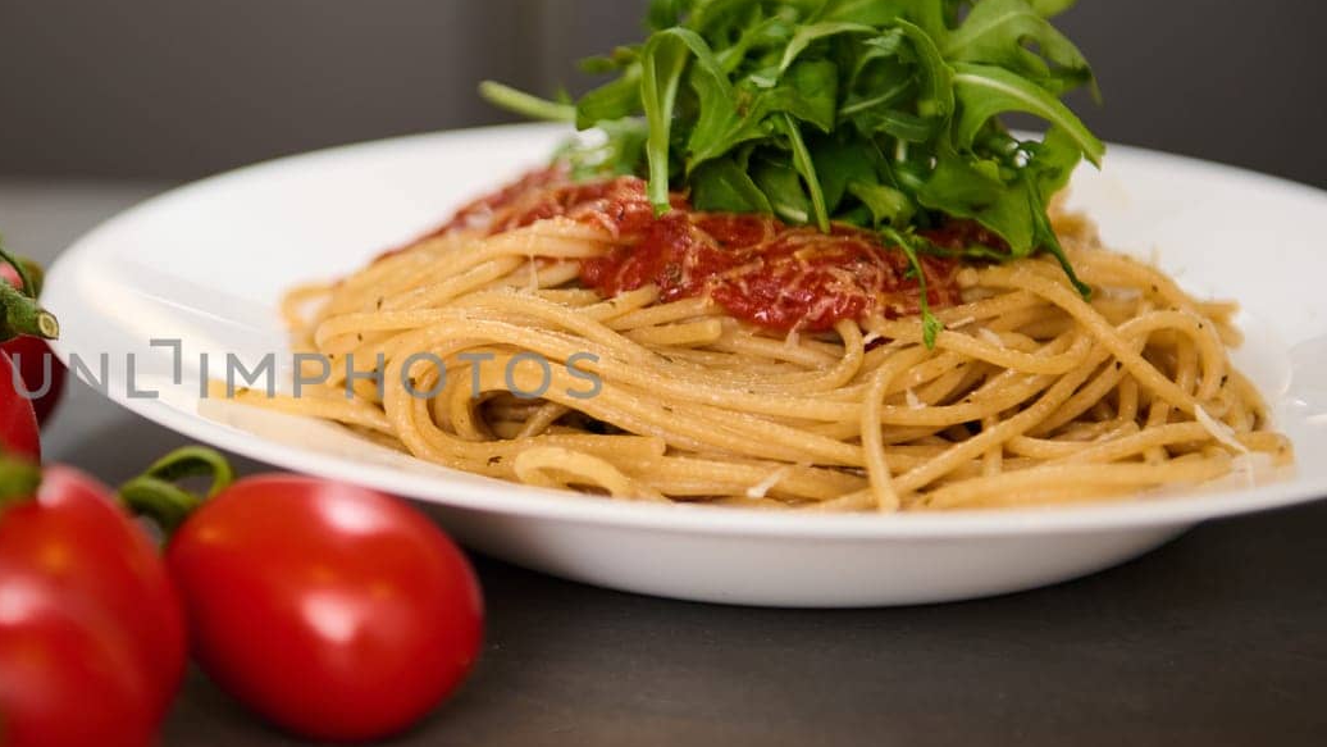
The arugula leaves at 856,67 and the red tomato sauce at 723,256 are 4 cm apart.
